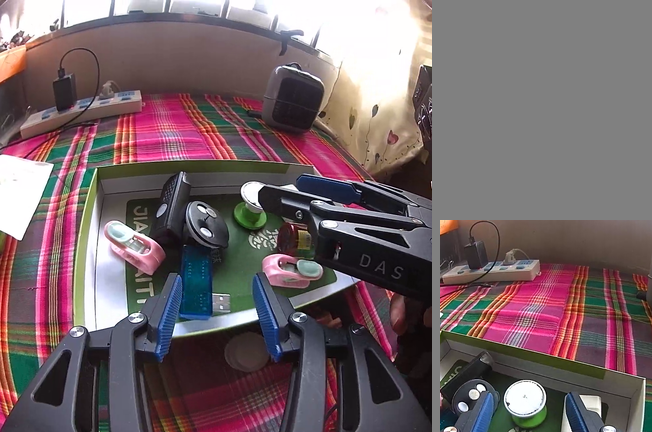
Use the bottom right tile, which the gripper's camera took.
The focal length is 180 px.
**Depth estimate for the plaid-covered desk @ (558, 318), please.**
About 26.5cm from the camera.

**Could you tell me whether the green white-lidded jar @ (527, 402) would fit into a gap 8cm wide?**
yes

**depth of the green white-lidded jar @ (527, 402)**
It's 13.9cm away.

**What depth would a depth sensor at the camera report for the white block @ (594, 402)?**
Estimated at 14.2cm.

